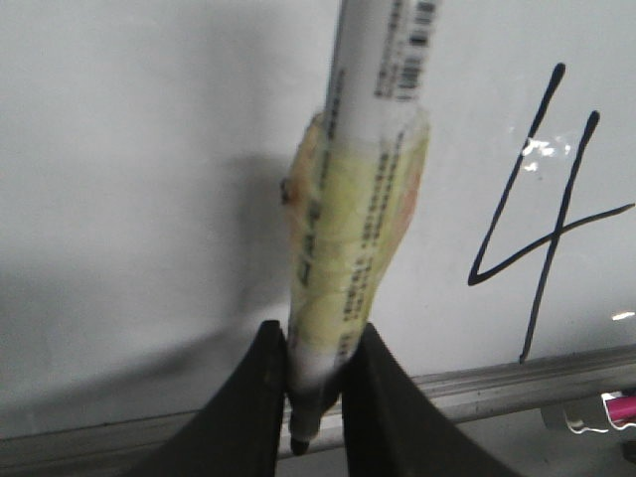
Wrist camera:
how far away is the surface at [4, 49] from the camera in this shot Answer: around 4.0 inches
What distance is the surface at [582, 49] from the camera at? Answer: around 6.0 inches
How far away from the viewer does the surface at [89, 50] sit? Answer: around 4.2 inches
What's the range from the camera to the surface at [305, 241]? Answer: around 3.5 inches
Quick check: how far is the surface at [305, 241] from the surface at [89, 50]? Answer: around 2.6 inches
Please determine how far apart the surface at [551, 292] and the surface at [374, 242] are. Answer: around 5.0 inches
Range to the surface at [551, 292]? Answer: around 7.3 inches
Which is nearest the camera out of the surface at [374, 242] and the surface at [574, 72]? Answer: the surface at [374, 242]
